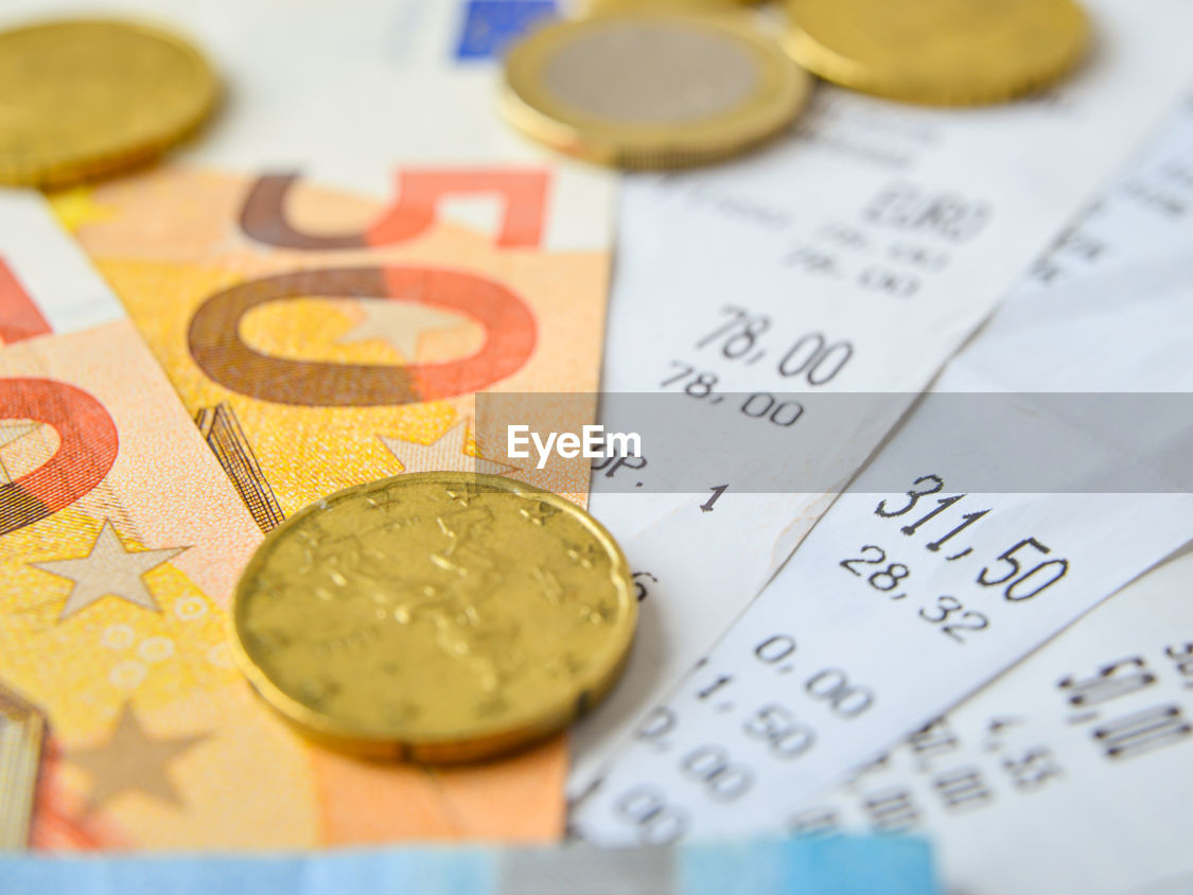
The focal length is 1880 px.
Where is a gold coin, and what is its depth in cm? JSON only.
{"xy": [433, 615], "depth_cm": 9.8}
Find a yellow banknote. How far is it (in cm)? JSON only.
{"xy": [357, 378], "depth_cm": 11.8}
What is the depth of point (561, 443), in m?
0.113
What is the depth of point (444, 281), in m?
0.126
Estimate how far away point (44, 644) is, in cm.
10.1
